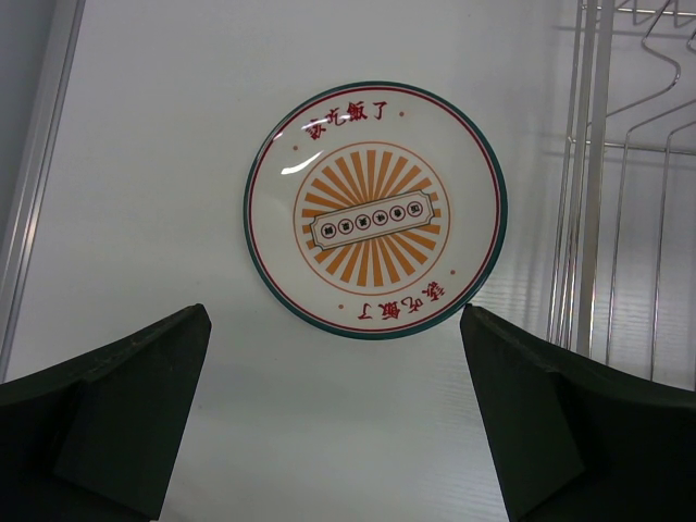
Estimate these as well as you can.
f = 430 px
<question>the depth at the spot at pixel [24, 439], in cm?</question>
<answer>6.6 cm.</answer>
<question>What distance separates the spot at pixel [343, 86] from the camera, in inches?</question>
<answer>13.3 in.</answer>
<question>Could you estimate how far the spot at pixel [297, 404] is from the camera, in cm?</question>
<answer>33.2 cm.</answer>
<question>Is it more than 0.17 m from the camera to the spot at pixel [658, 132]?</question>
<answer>Yes.</answer>
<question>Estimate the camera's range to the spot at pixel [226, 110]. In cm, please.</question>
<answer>36.4 cm.</answer>
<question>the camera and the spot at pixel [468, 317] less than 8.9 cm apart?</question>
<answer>No.</answer>
